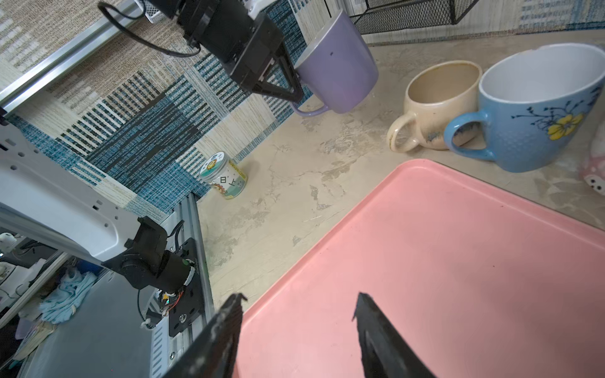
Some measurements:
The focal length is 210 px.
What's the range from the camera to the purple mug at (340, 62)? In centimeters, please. 24.9 centimeters or so.
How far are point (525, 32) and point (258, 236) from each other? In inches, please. My estimate is 24.4 inches.
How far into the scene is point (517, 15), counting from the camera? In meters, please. That's 0.395 meters.
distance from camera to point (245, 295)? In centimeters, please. 34.5 centimeters, roughly.
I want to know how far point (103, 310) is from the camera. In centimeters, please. That's 52.4 centimeters.
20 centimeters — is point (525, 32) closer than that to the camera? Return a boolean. false
